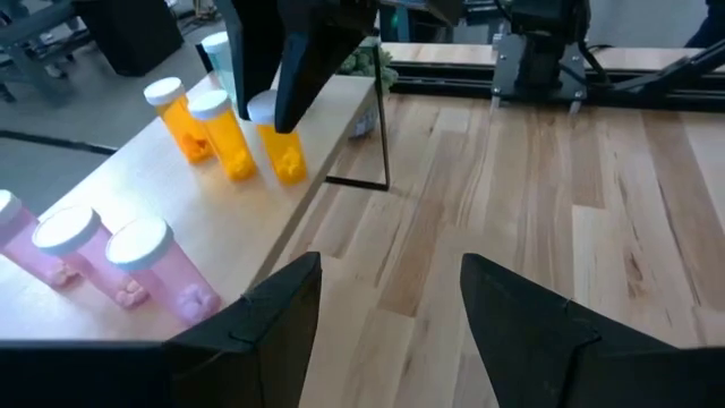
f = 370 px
| side shift to align with the yellow-orange medicine bottle @ 164,94 (cm) | left 15 |
| alignment offset from the tool axis to the orange medicine bottle @ 283,146 (cm) | left 6, up 1 |
| the white cap @ 139,244 offset from gripper (L/R) (cm) | left 11 |
